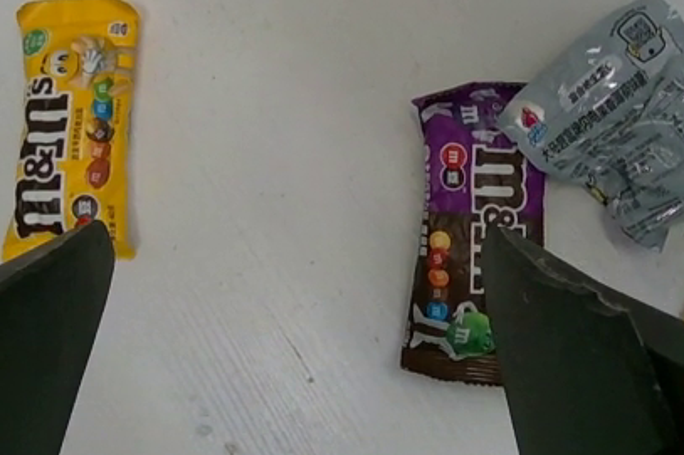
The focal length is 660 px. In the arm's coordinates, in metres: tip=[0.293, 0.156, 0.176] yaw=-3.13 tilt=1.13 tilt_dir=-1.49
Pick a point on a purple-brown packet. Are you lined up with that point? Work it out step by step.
Purple-brown packet: pixel (466, 235)
Going straight down, the gripper lands at: (358, 283)
Offset right in the image ≈ 0.047 m
Offset up in the image ≈ 0.018 m
Image right, in the arm's axes = (cos(yaw), sin(yaw)) = (cos(-3.13), sin(-3.13)) = (-1.000, -0.012)
Image up, in the arm's axes = (-sin(yaw), cos(yaw)) = (0.012, -1.000)
Move = offset right × image right + offset up × image up = 0.047 × (-1.000, -0.012) + 0.018 × (0.012, -1.000) = (-0.047, -0.019) m
Target = tip + move = (0.293, 0.156) + (-0.047, -0.019) = (0.246, 0.137) m
Length of the move = √((-0.047)² + (-0.019)²) = 0.051 m
Lined up (within 0.02 m)? 0.051 ≥ 0.02, so no
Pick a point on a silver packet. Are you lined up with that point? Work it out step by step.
Silver packet: pixel (624, 115)
Going straight down, the gripper lands at: (358, 283)
Offset right in the image ≈ 0.116 m
Offset up in the image ≈ 0.069 m
Image right, in the arm's axes = (cos(yaw), sin(yaw)) = (cos(-3.13), sin(-3.13)) = (-1.000, -0.012)
Image up, in the arm's axes = (-sin(yaw), cos(yaw)) = (0.012, -1.000)
Move = offset right × image right + offset up × image up = 0.116 × (-1.000, -0.012) + 0.069 × (0.012, -1.000) = (-0.115, -0.070) m
Target = tip + move = (0.293, 0.156) + (-0.115, -0.070) = (0.178, 0.086) m
Length of the move = √((-0.115)² + (-0.070)²) = 0.135 m
Lined up (within 0.02 m)? 0.135 ≥ 0.02, so no
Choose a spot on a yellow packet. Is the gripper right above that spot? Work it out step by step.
Yellow packet: pixel (73, 123)
Going straight down, the gripper lands at: (358, 283)
Offset right in the image ≈ -0.137 m
Offset up in the image ≈ 0.075 m
Image right, in the arm's axes = (cos(yaw), sin(yaw)) = (cos(-3.13), sin(-3.13)) = (-1.000, -0.012)
Image up, in the arm's axes = (-sin(yaw), cos(yaw)) = (0.012, -1.000)
Move = offset right × image right + offset up × image up = -0.137 × (-1.000, -0.012) + 0.075 × (0.012, -1.000) = (0.138, -0.073) m
Target = tip + move = (0.293, 0.156) + (0.138, -0.073) = (0.431, 0.083) m
Length of the move = √(0.138² + (-0.073)²) = 0.156 m
Lined up (within 0.02 m)? 0.156 ≥ 0.02, so no
